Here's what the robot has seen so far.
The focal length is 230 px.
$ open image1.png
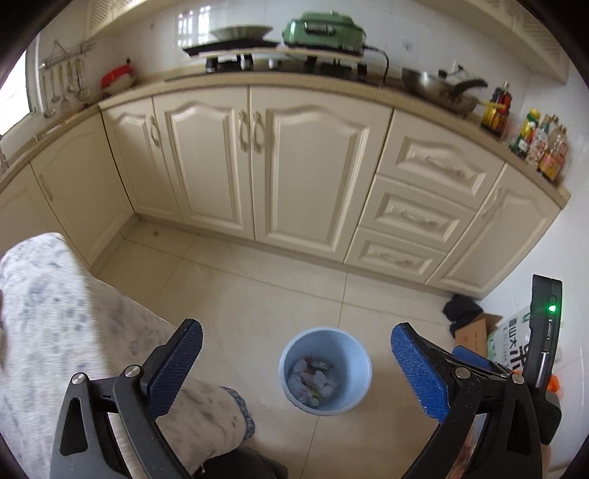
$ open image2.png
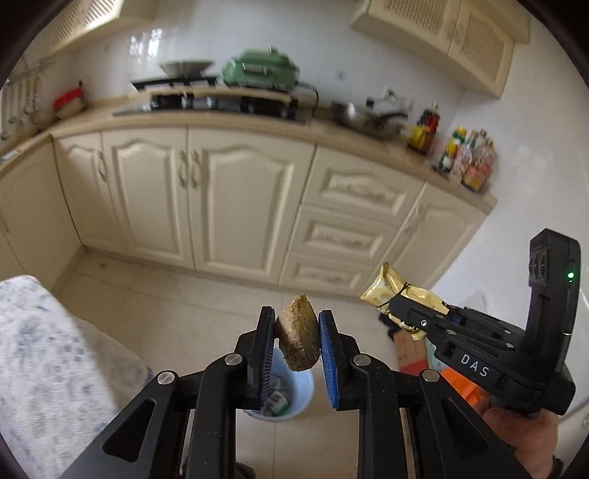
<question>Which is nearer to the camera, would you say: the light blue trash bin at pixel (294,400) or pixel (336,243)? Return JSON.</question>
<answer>{"result": "light blue trash bin at pixel (294,400)"}</answer>
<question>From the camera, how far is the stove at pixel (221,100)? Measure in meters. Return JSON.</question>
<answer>{"result_m": 0.625}</answer>
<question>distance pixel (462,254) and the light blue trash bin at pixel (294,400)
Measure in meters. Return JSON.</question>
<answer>{"result_m": 0.950}</answer>
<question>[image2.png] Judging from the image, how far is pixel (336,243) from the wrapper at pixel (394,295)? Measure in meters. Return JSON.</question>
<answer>{"result_m": 0.693}</answer>
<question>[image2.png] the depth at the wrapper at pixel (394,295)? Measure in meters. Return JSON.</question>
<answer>{"result_m": 0.178}</answer>
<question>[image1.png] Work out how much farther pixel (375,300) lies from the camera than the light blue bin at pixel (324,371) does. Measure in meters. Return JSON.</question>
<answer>{"result_m": 0.273}</answer>
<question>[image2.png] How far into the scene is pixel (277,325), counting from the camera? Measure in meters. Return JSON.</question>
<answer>{"result_m": 0.112}</answer>
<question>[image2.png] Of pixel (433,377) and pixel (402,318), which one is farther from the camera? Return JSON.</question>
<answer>{"result": "pixel (402,318)"}</answer>
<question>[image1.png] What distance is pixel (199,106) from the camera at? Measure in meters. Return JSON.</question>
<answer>{"result_m": 0.575}</answer>
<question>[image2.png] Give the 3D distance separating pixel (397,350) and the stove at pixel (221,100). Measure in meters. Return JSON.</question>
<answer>{"result_m": 1.302}</answer>
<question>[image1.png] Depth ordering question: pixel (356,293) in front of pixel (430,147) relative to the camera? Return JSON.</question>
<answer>{"result": false}</answer>
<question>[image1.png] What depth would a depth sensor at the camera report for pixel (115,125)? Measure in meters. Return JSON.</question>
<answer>{"result_m": 0.645}</answer>
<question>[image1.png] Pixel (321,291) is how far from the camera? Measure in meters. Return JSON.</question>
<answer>{"result_m": 0.999}</answer>
